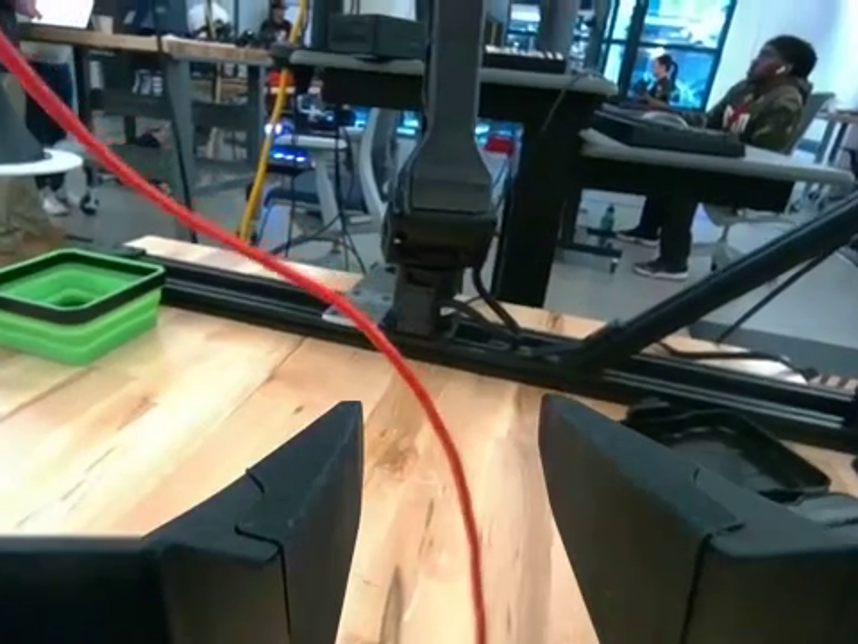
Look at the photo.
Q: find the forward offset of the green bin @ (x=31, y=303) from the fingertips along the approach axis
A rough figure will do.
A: 30 cm
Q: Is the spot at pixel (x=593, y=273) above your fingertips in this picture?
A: yes
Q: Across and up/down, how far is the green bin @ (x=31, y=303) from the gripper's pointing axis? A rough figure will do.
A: left by 28 cm, down by 7 cm
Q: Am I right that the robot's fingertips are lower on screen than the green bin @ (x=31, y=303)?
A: yes
